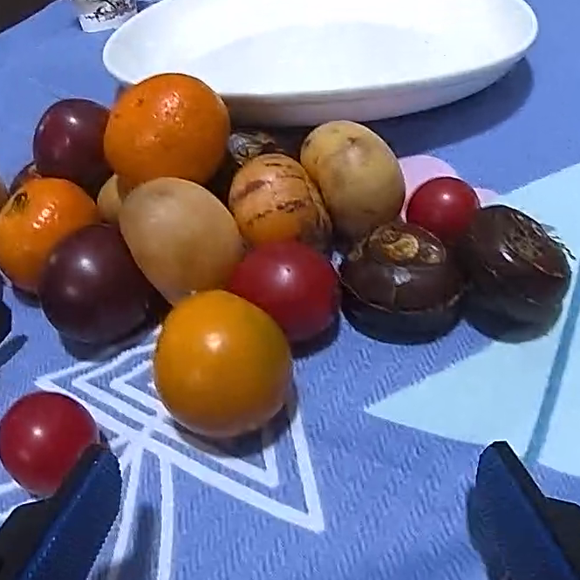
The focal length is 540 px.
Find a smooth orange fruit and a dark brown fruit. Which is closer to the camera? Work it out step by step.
Smooth orange fruit: pixel (221, 365), depth ≈ 13.0 cm
Dark brown fruit: pixel (401, 285), depth ≈ 15.8 cm
Depths: 13.0 < 15.8
Answer: smooth orange fruit
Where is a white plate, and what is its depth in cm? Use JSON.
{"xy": [309, 41], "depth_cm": 32.1}
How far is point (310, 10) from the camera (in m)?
0.36
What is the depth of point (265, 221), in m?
0.17
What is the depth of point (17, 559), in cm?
7.2
